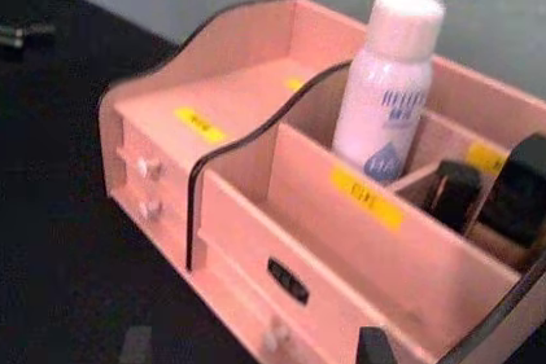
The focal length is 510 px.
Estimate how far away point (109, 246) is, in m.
0.369
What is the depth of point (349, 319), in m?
0.233
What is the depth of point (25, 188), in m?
0.415
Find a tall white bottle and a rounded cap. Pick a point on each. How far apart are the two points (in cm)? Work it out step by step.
Tall white bottle: at (388, 83), depth ~ 26.2 cm
Rounded cap: at (406, 16), depth ~ 24.5 cm
Offset in the image plane ~ 3.0 cm
Depth offset = 26.2 - 24.5 = 1.7 cm
Distance = sqrt(offset in the image plane**2 + depth offset**2) = sqrt(3.0**2 + 1.7**2) = 3.4 cm
